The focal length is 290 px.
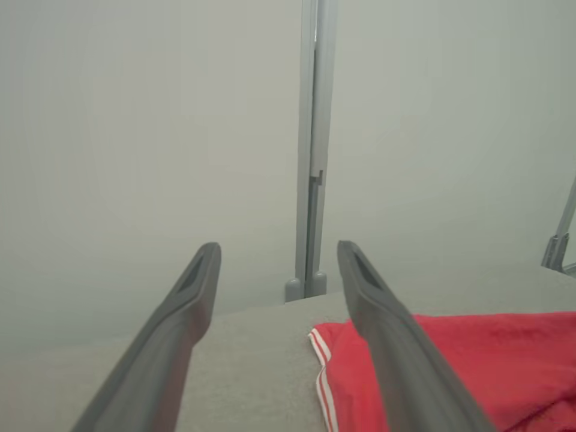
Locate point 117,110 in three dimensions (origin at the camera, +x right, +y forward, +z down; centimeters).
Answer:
(-27.3, 47.3, -16.9)

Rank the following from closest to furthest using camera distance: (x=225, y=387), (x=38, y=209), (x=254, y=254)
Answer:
(x=225, y=387) → (x=38, y=209) → (x=254, y=254)

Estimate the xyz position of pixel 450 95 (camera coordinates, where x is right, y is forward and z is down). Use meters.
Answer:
(0.384, 0.702, -0.284)

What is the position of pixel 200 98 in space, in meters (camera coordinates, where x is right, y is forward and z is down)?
(-0.152, 0.516, -0.203)

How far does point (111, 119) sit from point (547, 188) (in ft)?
3.938

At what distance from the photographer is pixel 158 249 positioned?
0.562 m

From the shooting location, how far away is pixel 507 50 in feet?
2.333

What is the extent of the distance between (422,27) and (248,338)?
2.278ft

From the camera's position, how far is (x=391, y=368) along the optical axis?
0.217ft

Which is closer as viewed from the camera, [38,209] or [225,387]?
[225,387]

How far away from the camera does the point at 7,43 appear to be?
0.396 meters

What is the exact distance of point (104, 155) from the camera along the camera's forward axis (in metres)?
0.484

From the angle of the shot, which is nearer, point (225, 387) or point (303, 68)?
point (225, 387)

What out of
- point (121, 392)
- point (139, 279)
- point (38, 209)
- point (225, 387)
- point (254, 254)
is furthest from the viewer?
point (254, 254)

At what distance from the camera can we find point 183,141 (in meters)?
0.525

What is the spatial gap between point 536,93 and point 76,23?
1.037 metres

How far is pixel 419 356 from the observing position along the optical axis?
0.064m

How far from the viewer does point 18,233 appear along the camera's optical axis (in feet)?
1.528

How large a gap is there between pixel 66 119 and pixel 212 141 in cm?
22.6

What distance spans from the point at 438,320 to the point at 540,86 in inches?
33.57

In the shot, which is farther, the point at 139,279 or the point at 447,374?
the point at 139,279

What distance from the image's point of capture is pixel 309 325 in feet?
1.164

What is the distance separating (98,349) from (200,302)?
1.107 feet
